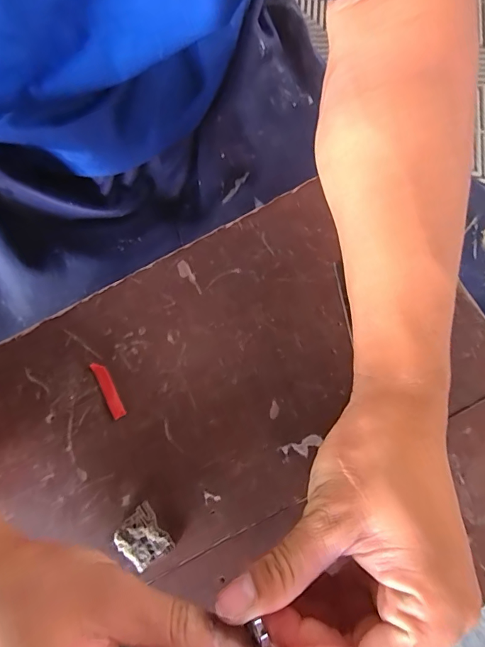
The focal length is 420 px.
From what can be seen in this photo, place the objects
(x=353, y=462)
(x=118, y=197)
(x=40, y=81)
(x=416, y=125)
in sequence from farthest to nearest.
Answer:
(x=118, y=197) → (x=40, y=81) → (x=416, y=125) → (x=353, y=462)

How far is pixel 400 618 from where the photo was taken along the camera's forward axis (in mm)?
151

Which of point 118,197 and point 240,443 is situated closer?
point 240,443

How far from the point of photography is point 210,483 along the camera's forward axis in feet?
0.78

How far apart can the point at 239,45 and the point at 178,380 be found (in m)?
0.33

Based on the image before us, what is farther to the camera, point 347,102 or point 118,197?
point 118,197

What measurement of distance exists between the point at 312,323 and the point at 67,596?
18.0 cm

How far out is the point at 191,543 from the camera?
23.2 cm

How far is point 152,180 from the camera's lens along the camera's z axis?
0.43 meters

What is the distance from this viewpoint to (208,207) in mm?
428

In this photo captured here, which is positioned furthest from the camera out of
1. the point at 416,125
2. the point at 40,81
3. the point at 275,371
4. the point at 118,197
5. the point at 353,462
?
the point at 118,197

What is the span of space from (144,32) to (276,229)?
6.22 inches

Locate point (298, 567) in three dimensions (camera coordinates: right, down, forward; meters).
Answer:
(0.023, 0.100, 0.172)

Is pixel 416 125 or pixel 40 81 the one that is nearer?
pixel 416 125

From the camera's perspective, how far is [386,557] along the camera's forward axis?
6.49 inches

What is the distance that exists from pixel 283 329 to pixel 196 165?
24.3 cm

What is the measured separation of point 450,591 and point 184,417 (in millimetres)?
152

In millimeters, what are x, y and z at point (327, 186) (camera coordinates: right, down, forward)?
(51, -81, 247)

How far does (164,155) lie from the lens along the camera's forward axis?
41.6 cm

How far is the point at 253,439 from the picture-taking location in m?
0.24

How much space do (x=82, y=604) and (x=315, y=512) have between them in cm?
10.0

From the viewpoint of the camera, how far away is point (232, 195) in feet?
1.33

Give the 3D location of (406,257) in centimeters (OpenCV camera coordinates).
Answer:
(8.1, -3.3, 20.6)
